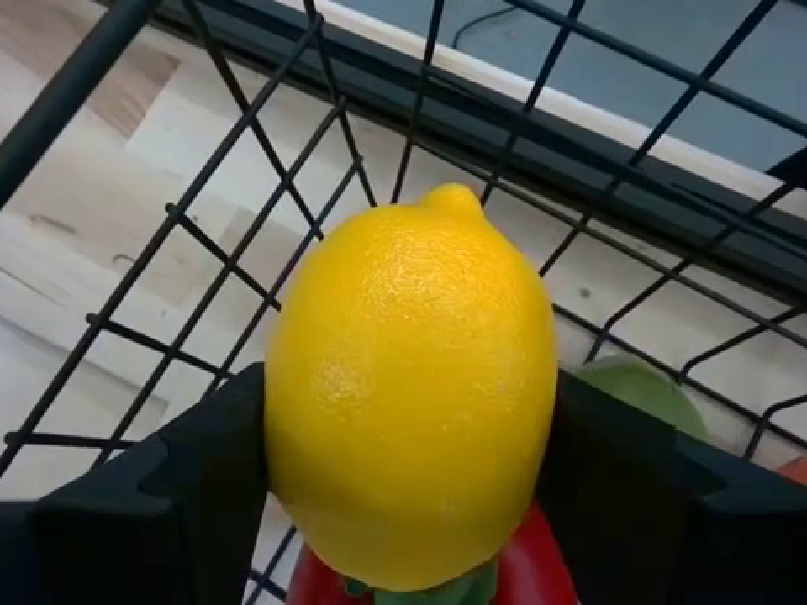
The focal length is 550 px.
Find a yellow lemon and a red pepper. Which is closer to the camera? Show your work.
Yellow lemon: pixel (412, 367), depth ≈ 7.8 cm
Red pepper: pixel (535, 582), depth ≈ 12.0 cm
Depths: 7.8 < 12.0
Answer: yellow lemon
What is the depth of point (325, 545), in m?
0.089
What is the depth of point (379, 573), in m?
0.088
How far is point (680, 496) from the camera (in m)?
0.061
